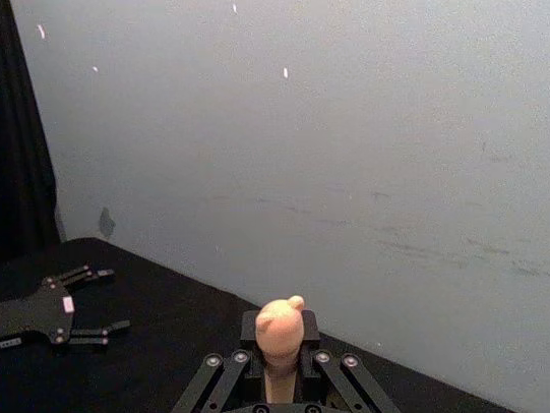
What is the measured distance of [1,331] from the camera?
0.374m

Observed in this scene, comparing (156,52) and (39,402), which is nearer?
(39,402)

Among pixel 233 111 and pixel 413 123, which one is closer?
pixel 413 123

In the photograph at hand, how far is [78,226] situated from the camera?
37.32 inches

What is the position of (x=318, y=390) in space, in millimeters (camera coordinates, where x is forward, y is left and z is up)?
(134, -14, -61)

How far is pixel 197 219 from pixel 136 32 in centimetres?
32.6

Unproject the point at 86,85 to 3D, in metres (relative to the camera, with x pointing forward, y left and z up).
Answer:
(0.765, 0.371, 0.238)

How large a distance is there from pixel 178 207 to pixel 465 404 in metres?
0.506

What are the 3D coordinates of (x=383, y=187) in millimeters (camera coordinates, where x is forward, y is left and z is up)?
(473, -127, 22)

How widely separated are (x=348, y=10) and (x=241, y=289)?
1.458 feet

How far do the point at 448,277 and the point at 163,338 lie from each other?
15.30 inches

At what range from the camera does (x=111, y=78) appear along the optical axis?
0.714m

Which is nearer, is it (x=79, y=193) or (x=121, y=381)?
(x=121, y=381)

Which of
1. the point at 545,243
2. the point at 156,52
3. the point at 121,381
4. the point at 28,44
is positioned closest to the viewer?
the point at 545,243

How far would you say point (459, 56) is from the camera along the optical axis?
0.389 m

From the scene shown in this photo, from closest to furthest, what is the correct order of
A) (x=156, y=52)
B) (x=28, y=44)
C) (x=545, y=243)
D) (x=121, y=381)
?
(x=545, y=243), (x=121, y=381), (x=156, y=52), (x=28, y=44)

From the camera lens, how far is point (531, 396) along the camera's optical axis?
443 millimetres

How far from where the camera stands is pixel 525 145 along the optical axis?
0.380 m

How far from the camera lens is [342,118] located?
479 millimetres

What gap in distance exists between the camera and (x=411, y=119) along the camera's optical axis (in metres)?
0.432

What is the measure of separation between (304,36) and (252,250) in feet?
1.052

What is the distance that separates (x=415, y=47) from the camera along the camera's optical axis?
409mm

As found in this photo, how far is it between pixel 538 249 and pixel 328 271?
0.245 m
